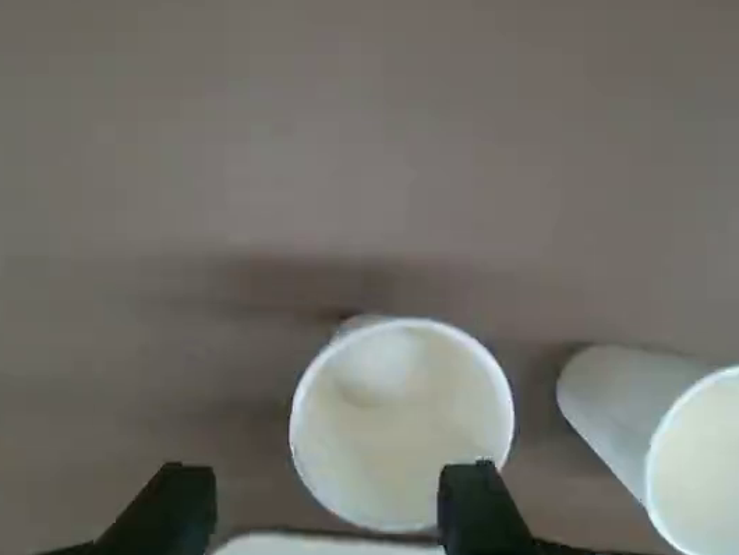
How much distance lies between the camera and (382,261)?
28.9 cm

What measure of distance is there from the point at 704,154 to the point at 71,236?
1.120 feet

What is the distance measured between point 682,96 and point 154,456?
0.347 meters

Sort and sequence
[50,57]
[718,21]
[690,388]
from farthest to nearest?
[718,21] → [50,57] → [690,388]

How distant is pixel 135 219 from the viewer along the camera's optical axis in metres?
0.276

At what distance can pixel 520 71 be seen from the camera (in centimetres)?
28.8

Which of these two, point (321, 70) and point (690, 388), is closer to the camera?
point (690, 388)

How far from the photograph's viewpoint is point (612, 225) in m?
0.299

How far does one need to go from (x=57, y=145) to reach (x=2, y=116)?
1.14 inches

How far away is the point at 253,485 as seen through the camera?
29.1 centimetres

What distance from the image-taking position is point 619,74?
29.3 centimetres

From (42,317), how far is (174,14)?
16.7 cm

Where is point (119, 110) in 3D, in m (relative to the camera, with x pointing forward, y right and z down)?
(0.271, -0.125, -0.083)

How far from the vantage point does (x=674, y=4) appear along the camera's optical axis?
293 millimetres

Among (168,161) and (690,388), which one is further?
(168,161)

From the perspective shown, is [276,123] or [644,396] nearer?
[644,396]

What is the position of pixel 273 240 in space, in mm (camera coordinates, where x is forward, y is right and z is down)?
(283, -50, -19)

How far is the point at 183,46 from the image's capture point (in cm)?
27.2

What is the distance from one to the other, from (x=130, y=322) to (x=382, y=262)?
13.6cm

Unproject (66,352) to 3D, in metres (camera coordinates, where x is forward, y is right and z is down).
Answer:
(0.277, -0.158, 0.039)

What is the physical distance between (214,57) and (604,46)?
203 mm

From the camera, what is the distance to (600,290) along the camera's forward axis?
0.989 ft

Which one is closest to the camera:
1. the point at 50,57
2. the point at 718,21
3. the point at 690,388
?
the point at 690,388
